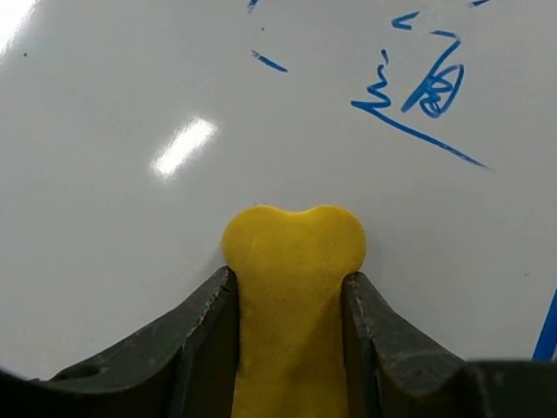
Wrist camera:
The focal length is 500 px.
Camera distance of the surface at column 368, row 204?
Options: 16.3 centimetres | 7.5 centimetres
16.3 centimetres
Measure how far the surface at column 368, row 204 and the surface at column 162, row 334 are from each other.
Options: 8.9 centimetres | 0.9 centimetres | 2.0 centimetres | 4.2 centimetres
8.9 centimetres
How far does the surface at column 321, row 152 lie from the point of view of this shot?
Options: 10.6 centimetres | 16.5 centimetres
16.5 centimetres
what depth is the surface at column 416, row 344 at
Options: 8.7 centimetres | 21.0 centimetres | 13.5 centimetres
8.7 centimetres
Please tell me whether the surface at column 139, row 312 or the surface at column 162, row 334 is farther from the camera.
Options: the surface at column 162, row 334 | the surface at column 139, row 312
the surface at column 139, row 312
